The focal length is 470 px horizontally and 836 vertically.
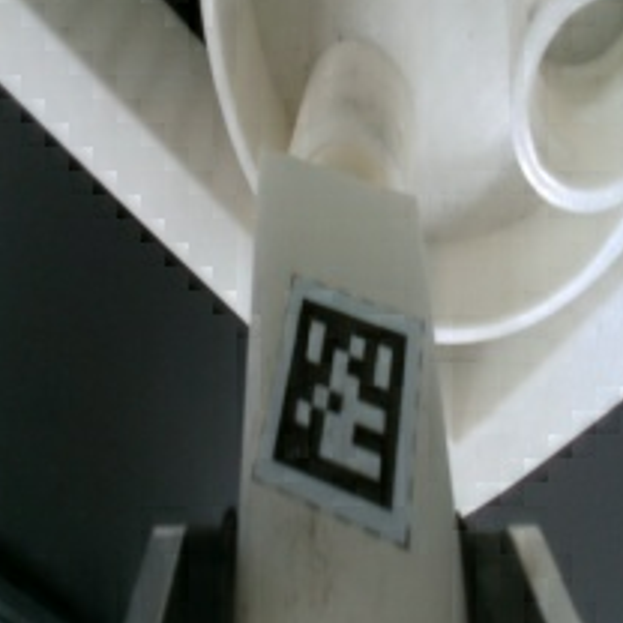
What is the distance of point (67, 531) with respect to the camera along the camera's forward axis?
1.073 feet

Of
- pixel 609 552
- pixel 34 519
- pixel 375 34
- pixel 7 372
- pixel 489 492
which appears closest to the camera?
pixel 375 34

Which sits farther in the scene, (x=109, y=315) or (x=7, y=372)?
(x=7, y=372)

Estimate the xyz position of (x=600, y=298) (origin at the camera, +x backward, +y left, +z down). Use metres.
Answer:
(-0.114, -0.070, -0.002)

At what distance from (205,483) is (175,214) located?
14.3cm

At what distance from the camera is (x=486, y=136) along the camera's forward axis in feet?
0.41

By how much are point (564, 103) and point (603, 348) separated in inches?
1.46

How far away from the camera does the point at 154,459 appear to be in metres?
0.26

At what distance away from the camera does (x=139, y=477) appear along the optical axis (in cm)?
27.0

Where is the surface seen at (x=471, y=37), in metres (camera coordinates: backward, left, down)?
(-0.114, -0.039, -0.037)

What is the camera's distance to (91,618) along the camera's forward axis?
0.39m

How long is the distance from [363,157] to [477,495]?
8.3 centimetres

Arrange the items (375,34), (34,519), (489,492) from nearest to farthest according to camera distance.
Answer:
(375,34) → (489,492) → (34,519)

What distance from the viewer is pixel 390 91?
0.396 ft

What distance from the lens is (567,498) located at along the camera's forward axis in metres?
0.19

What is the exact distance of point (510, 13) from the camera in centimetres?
10.9

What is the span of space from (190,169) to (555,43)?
3.61 inches

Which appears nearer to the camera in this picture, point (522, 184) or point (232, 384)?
point (522, 184)

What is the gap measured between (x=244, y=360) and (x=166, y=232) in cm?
7.4

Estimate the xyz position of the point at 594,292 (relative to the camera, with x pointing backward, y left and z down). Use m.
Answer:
(-0.116, -0.069, -0.003)

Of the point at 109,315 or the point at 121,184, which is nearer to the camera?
the point at 121,184

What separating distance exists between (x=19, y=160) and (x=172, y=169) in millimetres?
94

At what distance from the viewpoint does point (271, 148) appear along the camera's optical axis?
0.12 meters
